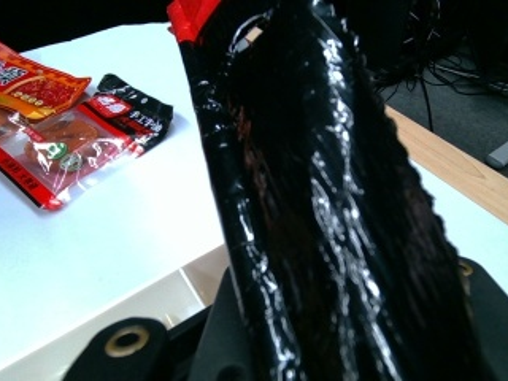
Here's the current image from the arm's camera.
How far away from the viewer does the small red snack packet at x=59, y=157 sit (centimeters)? 31.0
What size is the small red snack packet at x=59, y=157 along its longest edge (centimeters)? 15.0
